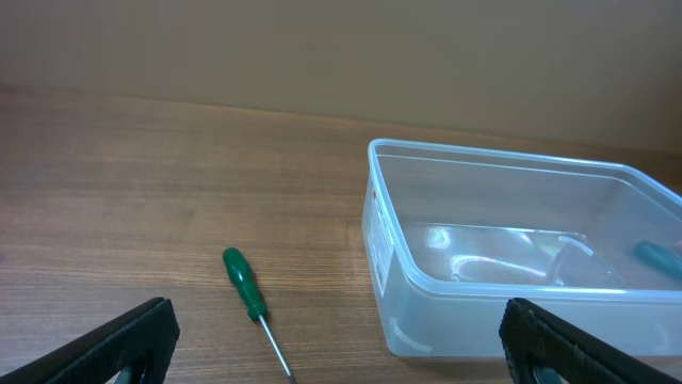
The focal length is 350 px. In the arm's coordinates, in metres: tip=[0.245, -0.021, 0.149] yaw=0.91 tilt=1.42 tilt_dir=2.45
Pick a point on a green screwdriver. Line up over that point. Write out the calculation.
Green screwdriver: at (242, 277)
Where the gripper would land: below the image
Gap right in the image ≈ -0.058 m
Gap up in the image ≈ 0.133 m
Image right, in the arm's axes = (cos(yaw), sin(yaw)) = (cos(0.91), sin(0.91)) = (0.614, 0.790)
Image up, in the arm's axes = (-sin(yaw), cos(yaw)) = (-0.790, 0.614)
Move = gap right * image right + gap up * image up = -0.058 * (0.614, 0.790) + 0.133 * (-0.790, 0.614) = (-0.141, 0.036) m
Goal = tip + move = (0.245, -0.021) + (-0.141, 0.036) = (0.104, 0.015) m
Length of the move = sqrt((-0.141)^2 + 0.036^2) = 0.146 m
Lined up already (within 0.02 m)? 0.146 >= 0.02, so no
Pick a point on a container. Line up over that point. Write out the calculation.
Container: at (496, 225)
Where the gripper would land: below the image
Gap right in the image ≈ 0.206 m
Gap up in the image ≈ 0.250 m
Image right, in the arm's axes = (cos(yaw), sin(yaw)) = (cos(0.91), sin(0.91)) = (0.614, 0.790)
Image up, in the arm's axes = (-sin(yaw), cos(yaw)) = (-0.790, 0.614)
Move = gap right * image right + gap up * image up = 0.206 * (0.614, 0.790) + 0.250 * (-0.790, 0.614) = (-0.071, 0.316) m
Goal = tip + move = (0.245, -0.021) + (-0.071, 0.316) = (0.174, 0.295) m
Length of the move = sqrt((-0.071)^2 + 0.316^2) = 0.324 m
Lined up already (within 0.02 m)? 0.324 >= 0.02, so no
